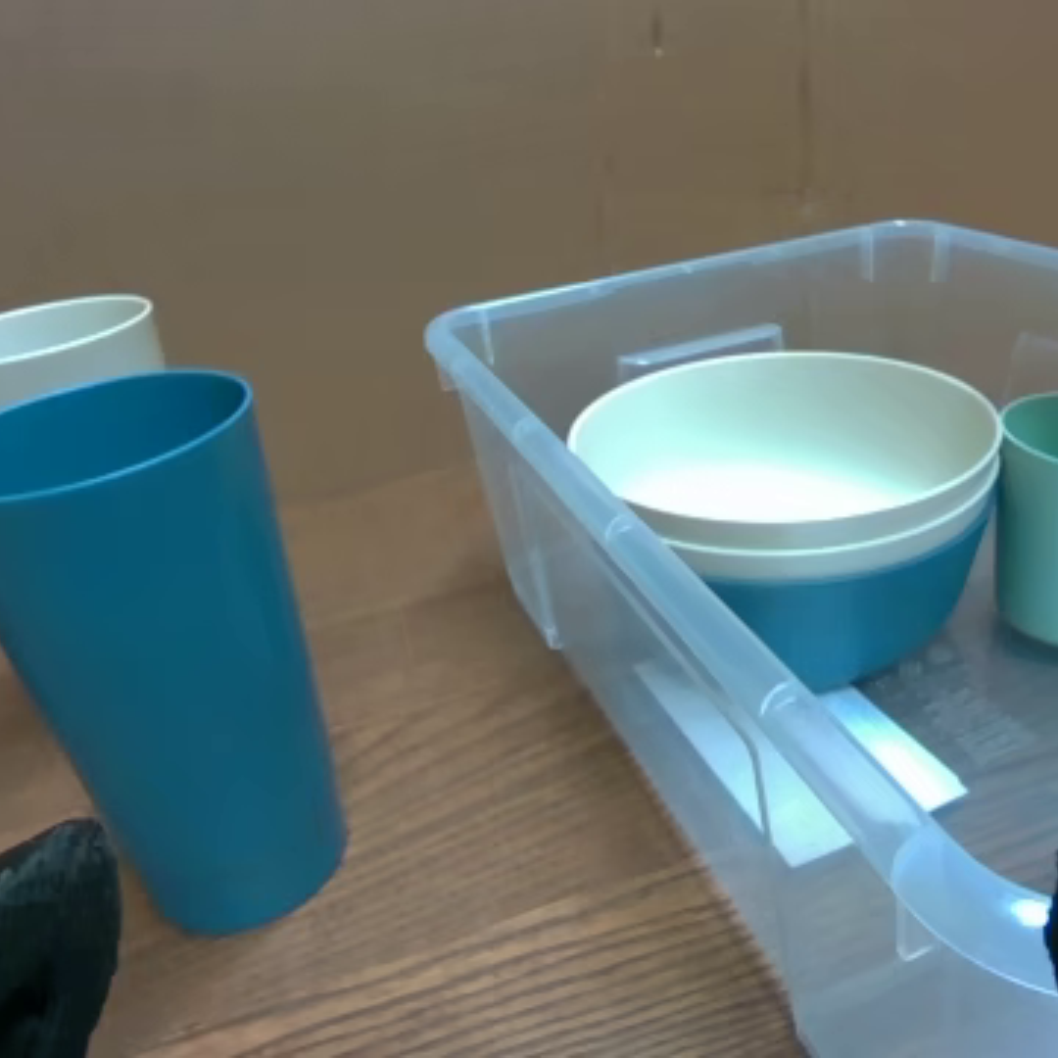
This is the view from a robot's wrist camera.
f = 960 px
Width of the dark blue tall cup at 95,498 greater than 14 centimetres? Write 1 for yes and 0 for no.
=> 0
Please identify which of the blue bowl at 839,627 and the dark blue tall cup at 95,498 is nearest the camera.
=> The dark blue tall cup
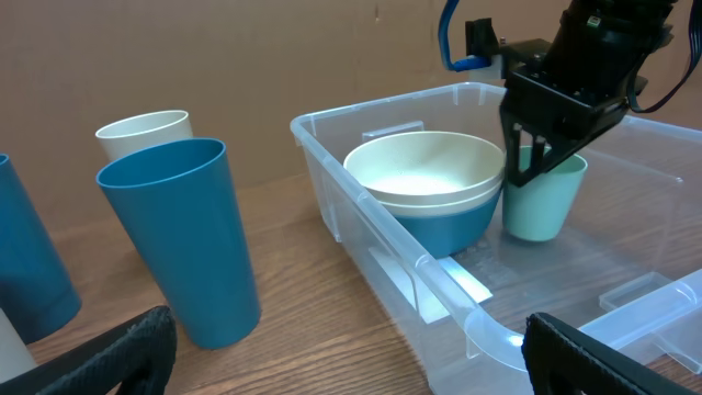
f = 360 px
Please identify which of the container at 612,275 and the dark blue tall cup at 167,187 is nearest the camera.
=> The dark blue tall cup
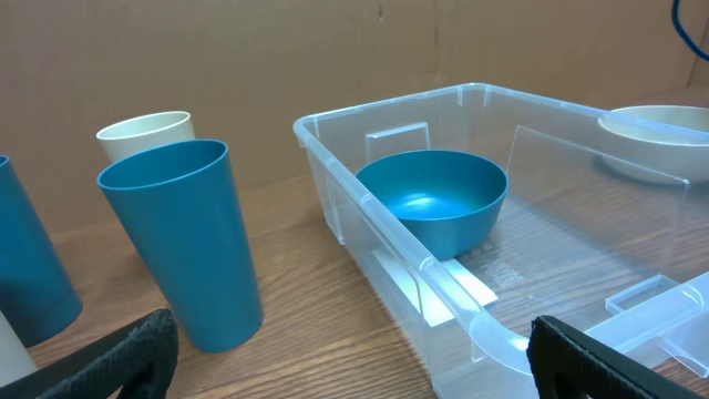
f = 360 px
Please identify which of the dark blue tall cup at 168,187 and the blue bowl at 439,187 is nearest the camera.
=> The dark blue tall cup
